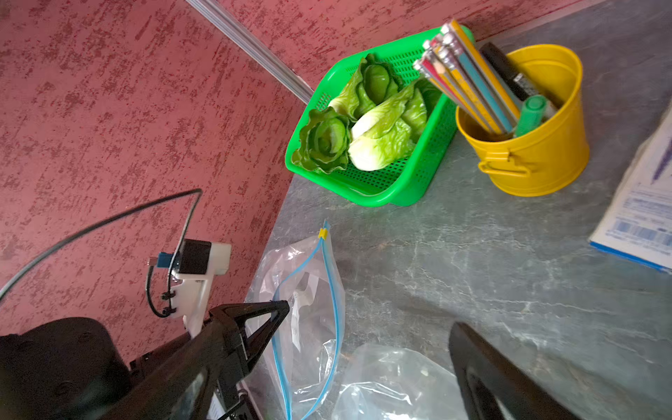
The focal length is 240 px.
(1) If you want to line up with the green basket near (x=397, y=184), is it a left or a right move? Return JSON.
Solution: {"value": "right"}
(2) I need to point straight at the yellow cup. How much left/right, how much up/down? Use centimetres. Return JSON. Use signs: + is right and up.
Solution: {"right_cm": 18.9, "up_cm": 2.1}
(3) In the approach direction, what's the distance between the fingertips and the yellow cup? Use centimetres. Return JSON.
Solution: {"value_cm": 15.4}
